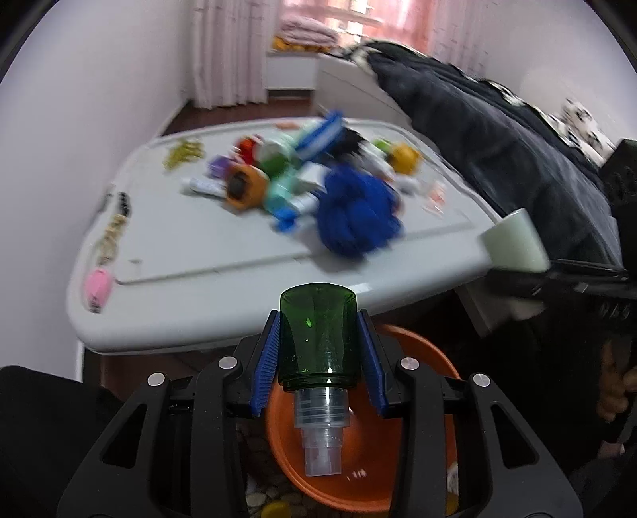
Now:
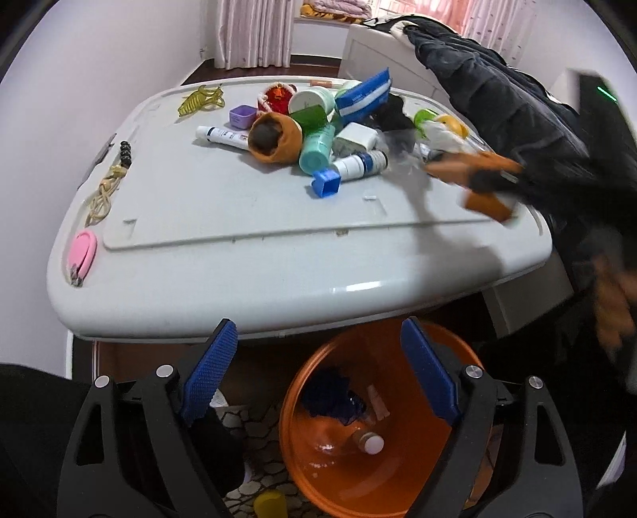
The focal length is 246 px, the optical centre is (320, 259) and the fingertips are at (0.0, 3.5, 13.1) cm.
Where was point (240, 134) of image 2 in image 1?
[218, 184]
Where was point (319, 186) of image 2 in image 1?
[280, 223]
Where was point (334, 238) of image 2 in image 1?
[294, 263]
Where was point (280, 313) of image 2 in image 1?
[254, 322]
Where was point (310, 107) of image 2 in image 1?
[273, 154]
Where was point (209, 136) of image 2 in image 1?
[193, 188]
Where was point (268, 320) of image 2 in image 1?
[246, 328]
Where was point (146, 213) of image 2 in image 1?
[148, 254]
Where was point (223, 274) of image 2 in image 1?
[210, 297]
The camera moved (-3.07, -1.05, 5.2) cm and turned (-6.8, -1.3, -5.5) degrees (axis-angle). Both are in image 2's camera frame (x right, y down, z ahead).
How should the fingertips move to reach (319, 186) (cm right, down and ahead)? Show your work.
Match in image 1: (280, 223)
Lens distortion: small
With the camera's turn undone = (280, 223) rotated by (6.8, 1.3, 5.5) degrees = (290, 189)
Disparity in x = 290 - 319 = -29 px
Pixels from centre = 290 - 320 = -30 px
Depth = (focal length * move right - pixels from centre * move ahead) / disparity = (246 * (-3.07) - (-30) * 5.2) / (-29) = (-755.22 - (-156)) / (-29) = -599.22 / (-29) = 20.7 cm
Right of the camera ~ 0.0 cm
Down from the camera ~ -6.3 cm
Offset = (right, down, depth) - fingertips = (0.0, -6.3, 20.7) - (0.0, 3.5, 13.1) = (0.0, -9.8, 7.6) cm
Would the fingertips close on that exact spot? no
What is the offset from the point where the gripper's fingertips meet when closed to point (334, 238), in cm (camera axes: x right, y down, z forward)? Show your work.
Match in image 1: (294, 263)
Lens distortion: small
With the camera's turn undone = (294, 263) rotated by (6.8, 1.3, 5.5) degrees = (301, 232)
Disparity in x = 301 - 334 = -33 px
Pixels from centre = 301 - 320 = -19 px
Depth = (focal length * move right - pixels from centre * move ahead) / disparity = (246 * (-3.07) - (-19) * 5.2) / (-33) = (-755.22 - (-98.8)) / (-33) = -656.42 / (-33) = 19.9 cm
Right of the camera = (x - centre x) * depth / focal length = (334 - 320) * 19.9 / 246 = 1.1 cm
Down from the camera = (y - centre y) * depth / focal length = (238 - 259) * 19.9 / 246 = -1.7 cm
Offset = (right, down, depth) - fingertips = (1.1, -1.7, 19.9) - (0.0, 3.5, 13.1) = (1.1, -5.2, 6.8) cm
Would the fingertips close on that exact spot? no
